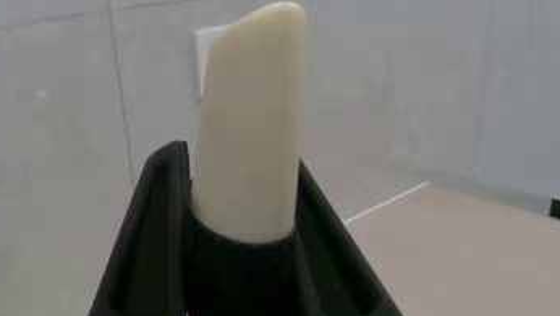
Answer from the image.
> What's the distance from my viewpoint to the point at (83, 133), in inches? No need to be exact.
19in
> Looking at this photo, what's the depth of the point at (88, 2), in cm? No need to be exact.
44cm
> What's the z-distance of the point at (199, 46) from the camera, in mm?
534mm
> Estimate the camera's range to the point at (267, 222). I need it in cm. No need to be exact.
9cm
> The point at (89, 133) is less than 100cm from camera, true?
yep
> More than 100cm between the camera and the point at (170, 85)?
nope
